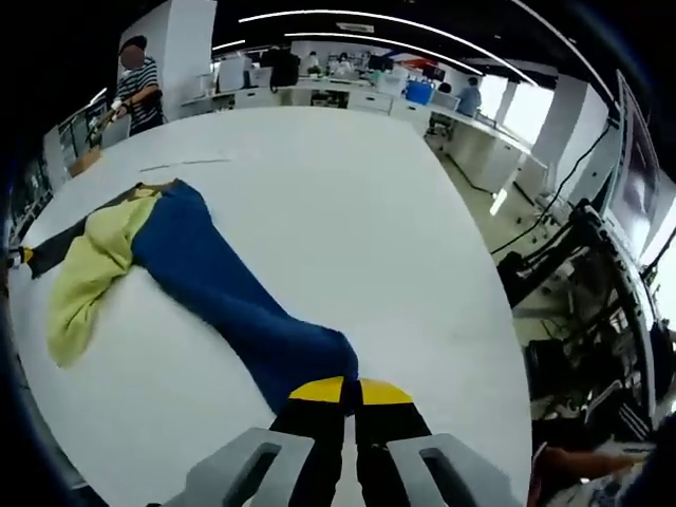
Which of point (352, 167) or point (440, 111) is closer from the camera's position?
point (352, 167)

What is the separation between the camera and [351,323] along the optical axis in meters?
0.172

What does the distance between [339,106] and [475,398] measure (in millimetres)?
4839

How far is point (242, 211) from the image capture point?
24.8 centimetres

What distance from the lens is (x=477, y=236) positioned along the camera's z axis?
0.857ft

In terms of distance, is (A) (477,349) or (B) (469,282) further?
(B) (469,282)

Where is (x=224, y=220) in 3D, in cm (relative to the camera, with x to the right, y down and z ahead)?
(-15.0, -6.4, 23.8)

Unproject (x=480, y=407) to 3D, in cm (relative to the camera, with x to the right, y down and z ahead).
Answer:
(11.2, 11.4, 13.9)

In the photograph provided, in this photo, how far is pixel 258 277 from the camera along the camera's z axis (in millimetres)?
184

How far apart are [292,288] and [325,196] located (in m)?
0.135

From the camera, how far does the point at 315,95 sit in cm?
343.0

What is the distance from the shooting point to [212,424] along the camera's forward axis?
10.9cm

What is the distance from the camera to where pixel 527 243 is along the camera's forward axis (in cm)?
180.4

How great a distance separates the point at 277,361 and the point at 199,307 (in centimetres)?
8.3

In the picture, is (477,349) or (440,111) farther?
(440,111)

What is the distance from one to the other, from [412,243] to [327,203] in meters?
0.108

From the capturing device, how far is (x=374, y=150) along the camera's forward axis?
0.426 meters

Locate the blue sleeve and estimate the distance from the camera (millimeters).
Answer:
[212, 285], 163 millimeters

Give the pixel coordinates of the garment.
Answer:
(90,269)
